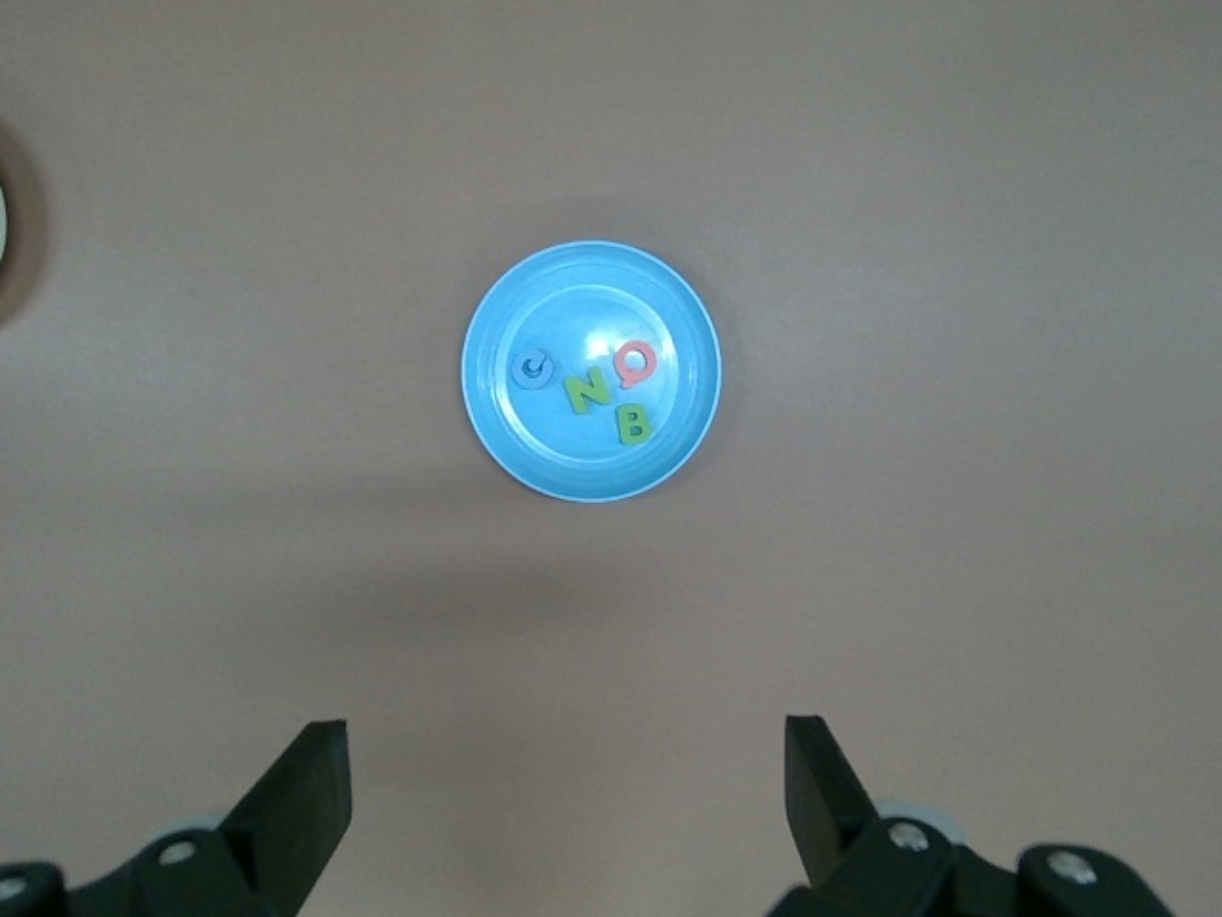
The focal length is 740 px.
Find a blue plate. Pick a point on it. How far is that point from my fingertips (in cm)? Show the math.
Where the fingertips would meet: pixel (567, 730), depth ≈ 16.4 cm
Blue plate: pixel (592, 354), depth ≈ 57.7 cm
Ahead = object depth − fingertip depth = 57.7 − 16.4 = 41.3 cm
Right of the fingertips ≈ -0.7 cm
Down from the fingertips ≈ -14.3 cm
Distance = √(ahead² + right² + down²) = √(41.3² + (-0.7)² + (-14.3)²) = 43.7 cm
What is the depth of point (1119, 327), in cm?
56.9
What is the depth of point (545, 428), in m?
0.581
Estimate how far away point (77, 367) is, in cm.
59.6
